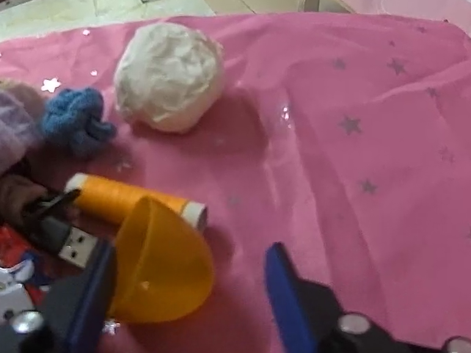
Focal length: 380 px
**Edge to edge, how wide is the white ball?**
50mm

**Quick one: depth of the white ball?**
168mm

